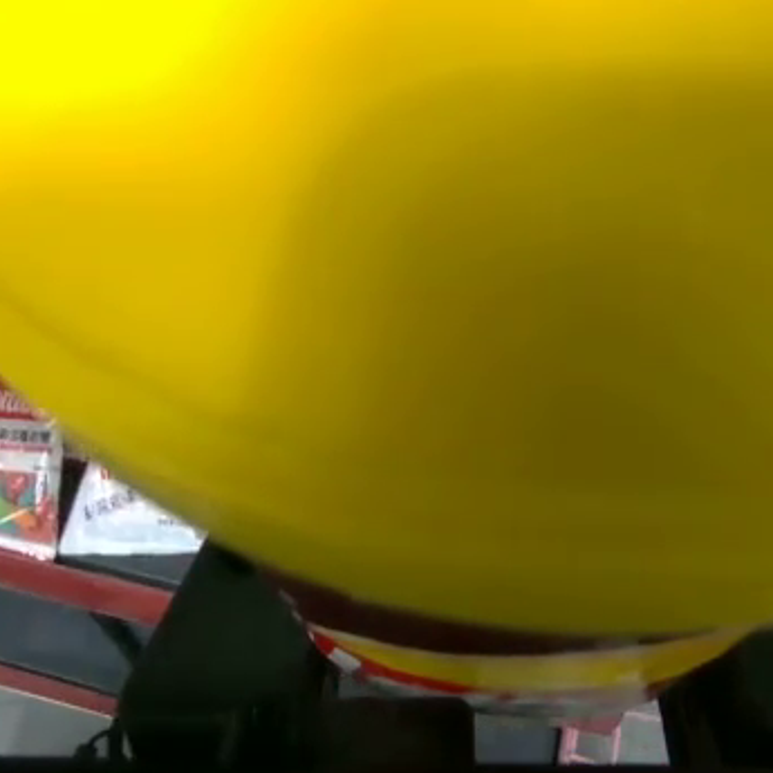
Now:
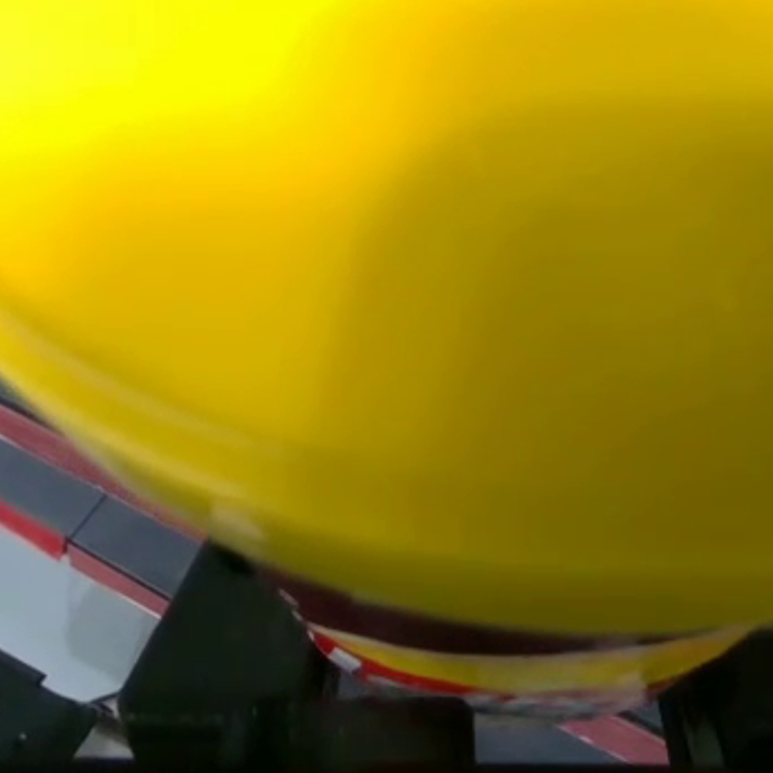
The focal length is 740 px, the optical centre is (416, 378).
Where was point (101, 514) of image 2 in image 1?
out of view
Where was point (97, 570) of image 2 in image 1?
out of view
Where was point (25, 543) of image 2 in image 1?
out of view
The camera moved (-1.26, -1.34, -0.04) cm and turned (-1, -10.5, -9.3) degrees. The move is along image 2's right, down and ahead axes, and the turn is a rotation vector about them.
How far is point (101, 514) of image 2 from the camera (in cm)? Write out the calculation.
Match in image 1: out of view, so can't triangulate
Depth ≈ 114.1 cm
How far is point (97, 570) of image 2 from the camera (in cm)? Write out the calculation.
Match in image 1: out of view, so can't triangulate
Depth ≈ 112.7 cm
